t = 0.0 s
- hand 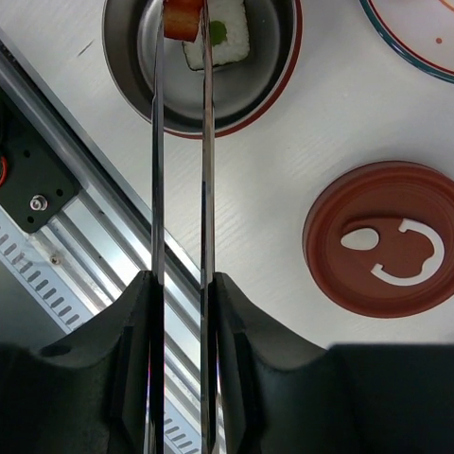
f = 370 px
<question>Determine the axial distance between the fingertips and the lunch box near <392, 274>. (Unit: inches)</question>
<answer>2.5</answer>
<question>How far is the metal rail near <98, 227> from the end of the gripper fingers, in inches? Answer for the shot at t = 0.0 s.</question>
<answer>7.3</answer>
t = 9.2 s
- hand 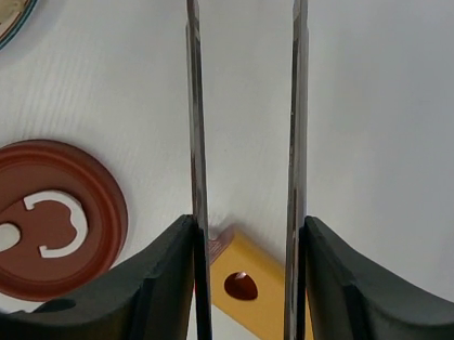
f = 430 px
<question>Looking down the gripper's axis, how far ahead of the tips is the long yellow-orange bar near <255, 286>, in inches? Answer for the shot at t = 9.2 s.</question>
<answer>2.0</answer>
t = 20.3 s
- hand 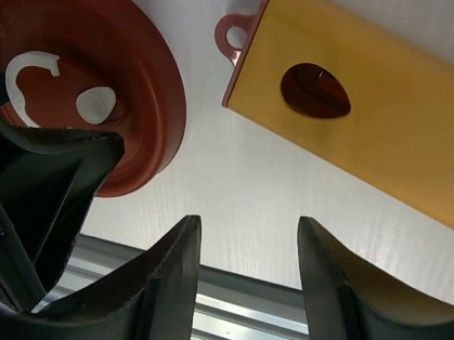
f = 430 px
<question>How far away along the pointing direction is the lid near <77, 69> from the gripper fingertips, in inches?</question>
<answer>3.1</answer>
